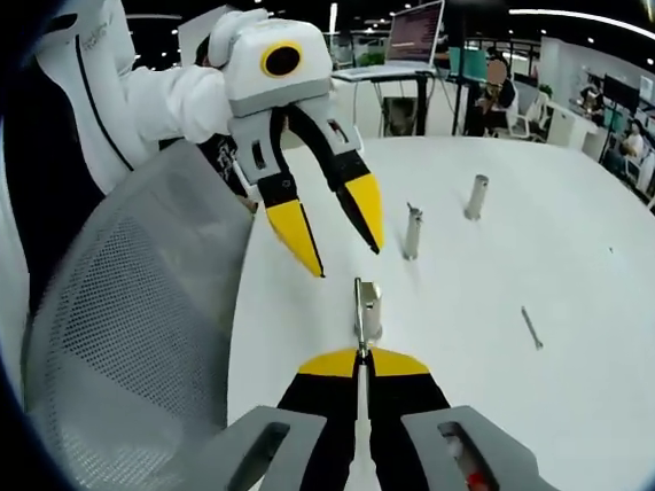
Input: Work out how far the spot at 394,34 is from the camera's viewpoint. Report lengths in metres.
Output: ~0.637 metres
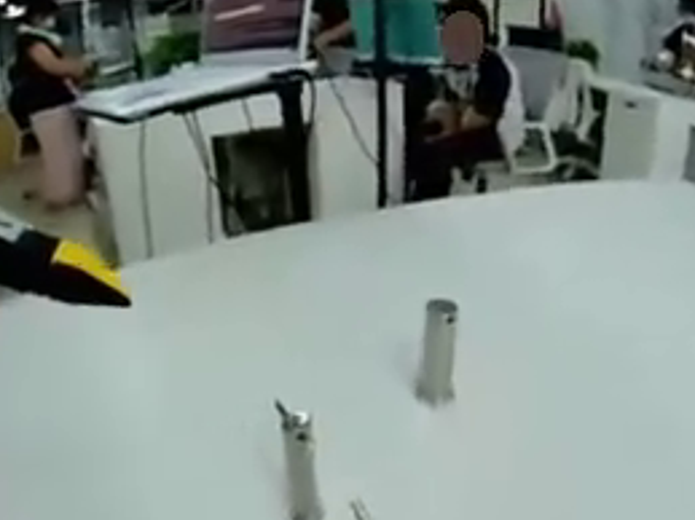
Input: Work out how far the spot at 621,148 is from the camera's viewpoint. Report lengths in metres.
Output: ~3.147 metres
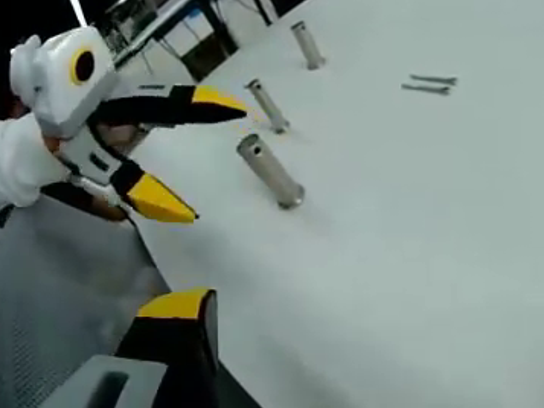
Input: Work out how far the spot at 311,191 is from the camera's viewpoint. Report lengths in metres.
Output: ~0.256 metres
